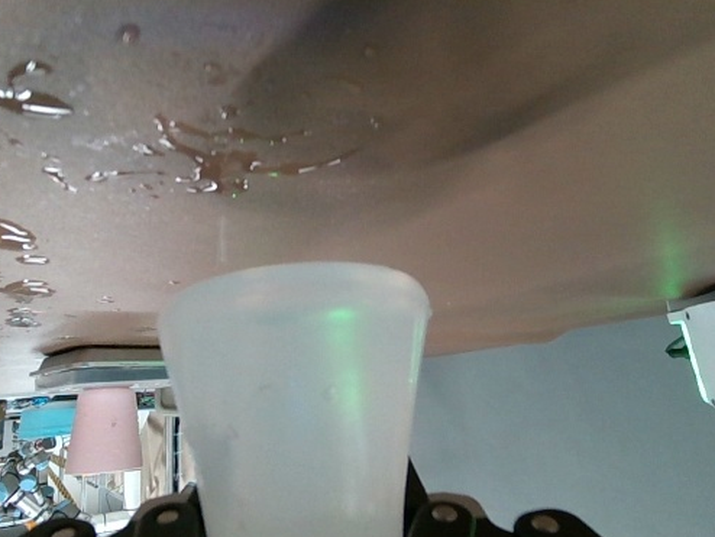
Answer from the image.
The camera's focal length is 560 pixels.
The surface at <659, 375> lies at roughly 132.1cm from the camera.
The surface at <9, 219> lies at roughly 18.4cm from the camera.
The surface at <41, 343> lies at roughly 51.5cm from the camera.
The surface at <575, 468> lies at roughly 151.6cm from the camera.
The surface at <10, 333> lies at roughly 43.7cm from the camera.
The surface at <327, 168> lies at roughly 16.2cm from the camera.
